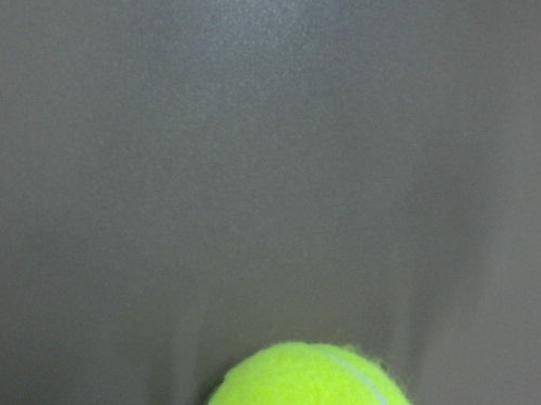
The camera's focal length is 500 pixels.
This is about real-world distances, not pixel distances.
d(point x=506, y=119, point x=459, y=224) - 2 inches
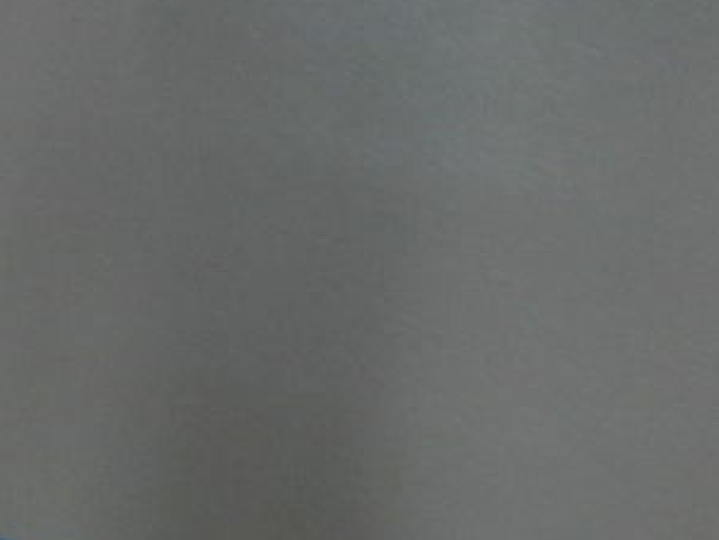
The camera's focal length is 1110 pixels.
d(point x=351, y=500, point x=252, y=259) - 3 inches
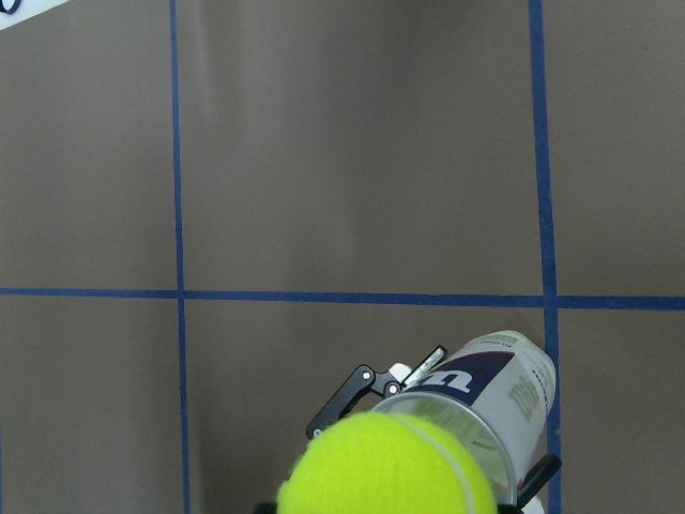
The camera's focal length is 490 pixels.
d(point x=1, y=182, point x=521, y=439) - 32 inches
